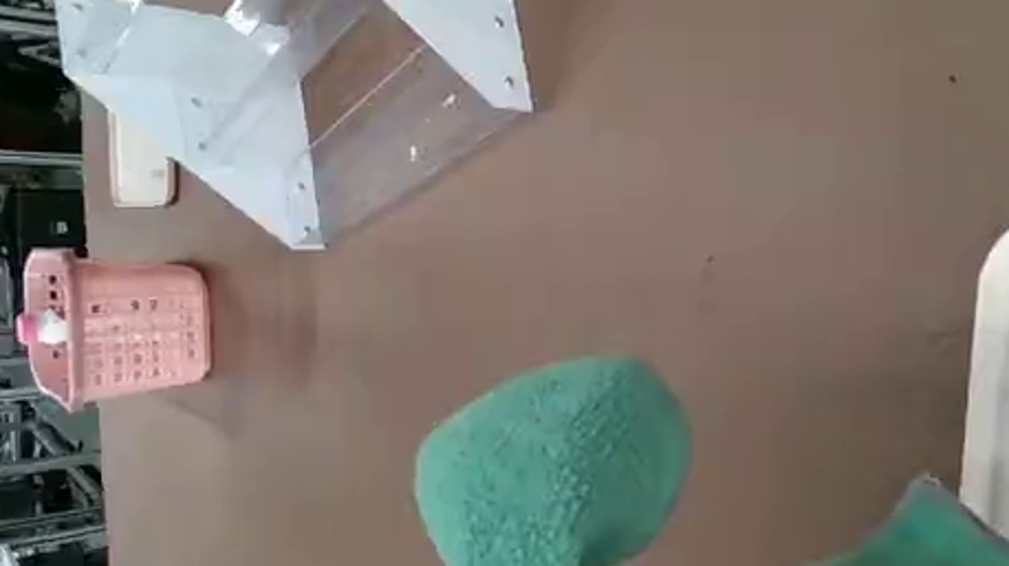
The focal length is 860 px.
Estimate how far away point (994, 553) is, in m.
0.188
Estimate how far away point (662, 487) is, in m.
0.163
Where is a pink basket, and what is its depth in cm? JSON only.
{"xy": [137, 320], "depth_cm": 105.2}
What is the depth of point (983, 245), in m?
0.369
